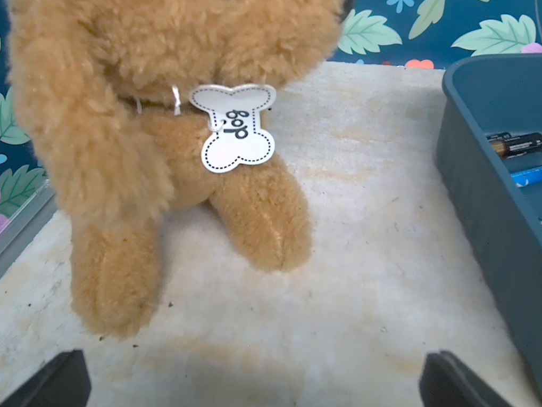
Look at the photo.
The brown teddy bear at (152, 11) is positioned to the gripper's left.
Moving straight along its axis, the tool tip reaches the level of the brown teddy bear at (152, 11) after 7 centimeters.
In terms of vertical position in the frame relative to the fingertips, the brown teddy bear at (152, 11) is further up.
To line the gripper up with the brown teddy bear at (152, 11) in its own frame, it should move 4 centimeters to the left and 8 centimeters up.
